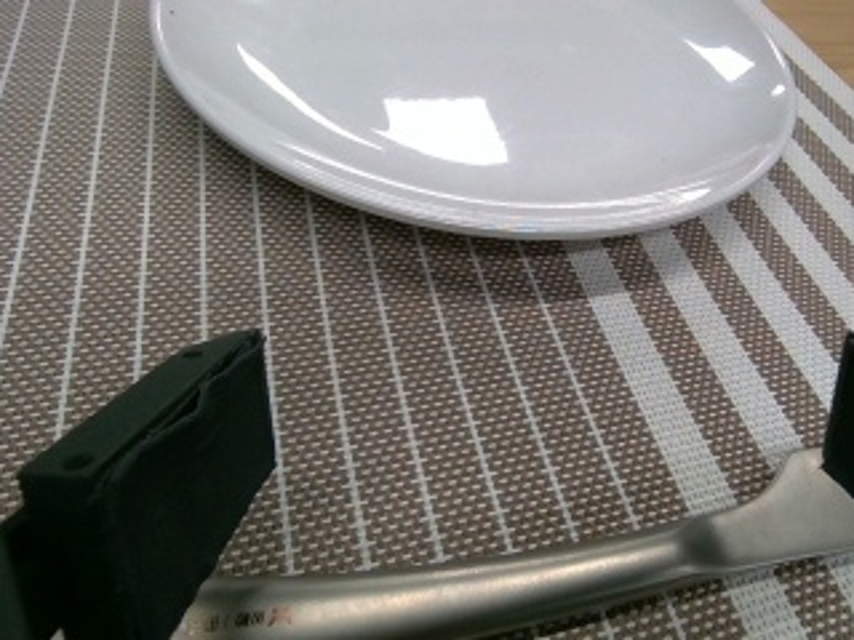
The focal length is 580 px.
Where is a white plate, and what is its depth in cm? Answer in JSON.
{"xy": [505, 118], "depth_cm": 18.1}
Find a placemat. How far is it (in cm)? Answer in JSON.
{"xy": [540, 393], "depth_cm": 12.8}
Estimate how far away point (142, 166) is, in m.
0.151
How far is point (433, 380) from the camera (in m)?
0.126
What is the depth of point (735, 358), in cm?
14.1
